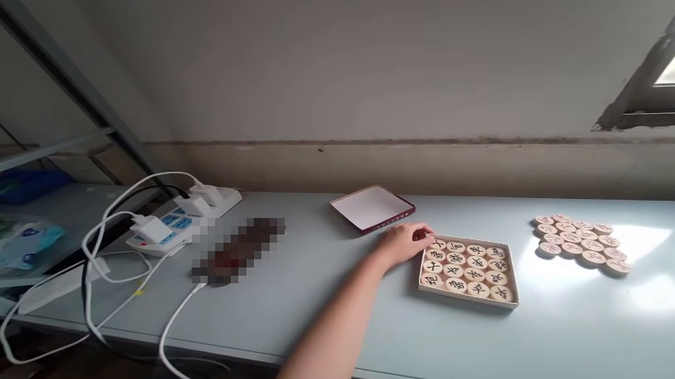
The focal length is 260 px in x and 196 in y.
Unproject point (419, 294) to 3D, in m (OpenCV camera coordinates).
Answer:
(0.110, 0.186, 0.341)

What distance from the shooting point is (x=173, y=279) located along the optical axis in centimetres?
41.9

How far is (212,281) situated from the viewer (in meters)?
0.45

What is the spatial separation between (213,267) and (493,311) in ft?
1.40

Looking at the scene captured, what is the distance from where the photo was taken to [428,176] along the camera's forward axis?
583 millimetres

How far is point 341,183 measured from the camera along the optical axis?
637 mm

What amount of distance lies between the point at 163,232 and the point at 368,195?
39.3 centimetres

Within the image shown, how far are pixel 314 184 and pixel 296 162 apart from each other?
0.275 ft

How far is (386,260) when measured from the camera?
0.35 meters

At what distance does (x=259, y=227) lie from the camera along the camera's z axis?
1.585 feet

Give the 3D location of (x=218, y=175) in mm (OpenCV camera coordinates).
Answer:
(-316, -50, 699)

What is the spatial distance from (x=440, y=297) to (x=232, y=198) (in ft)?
1.56

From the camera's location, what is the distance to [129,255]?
0.49 meters

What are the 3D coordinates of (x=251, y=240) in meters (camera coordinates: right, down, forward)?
(-0.157, 0.125, 0.477)

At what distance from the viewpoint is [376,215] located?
1.545 feet

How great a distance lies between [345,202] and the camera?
0.52m

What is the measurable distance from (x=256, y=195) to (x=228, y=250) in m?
0.19

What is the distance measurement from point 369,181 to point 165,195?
520 mm
